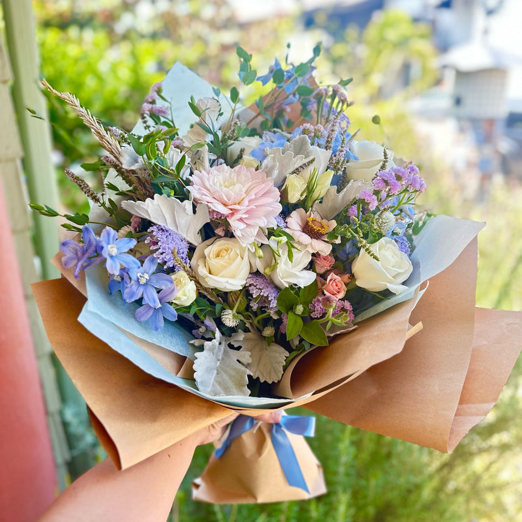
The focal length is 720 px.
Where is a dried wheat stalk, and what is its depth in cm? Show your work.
Position in the image: (89, 122)
Edges: (44, 79), (121, 160)
Span in the image = sqrt((121 - 44)**2 + (160 - 79)**2) = 112 px
True span ~ 10.9 cm
Depth = focal length * true span / span in the image = 720 * 10.9 / 112 = 70.1 cm
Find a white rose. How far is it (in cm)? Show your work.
Position in the image: (382, 267)
Edges: (352, 271), (411, 263)
Span in the image = sqrt((411 - 352)**2 + (271 - 263)**2) = 60 px
True span ~ 6.2 cm
Depth = focal length * true span / span in the image = 720 * 6.2 / 60 = 74.4 cm
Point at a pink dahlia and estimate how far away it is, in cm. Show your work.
Position in the image: (239, 199)
Edges: (196, 170), (276, 224)
Span in the image = sqrt((276 - 196)**2 + (224 - 170)**2) = 97 px
True span ~ 9.9 cm
Depth = focal length * true span / span in the image = 720 * 9.9 / 97 = 73.5 cm
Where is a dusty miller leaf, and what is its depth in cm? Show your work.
Position in the image: (221, 368)
Edges: (206, 340), (235, 395)
Span in the image = sqrt((235 - 206)**2 + (395 - 340)**2) = 62 px
True span ~ 6.5 cm
Depth = focal length * true span / span in the image = 720 * 6.5 / 62 = 75.5 cm
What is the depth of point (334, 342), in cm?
78.4
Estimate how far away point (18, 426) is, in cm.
109.6
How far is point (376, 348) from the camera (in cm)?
71.4
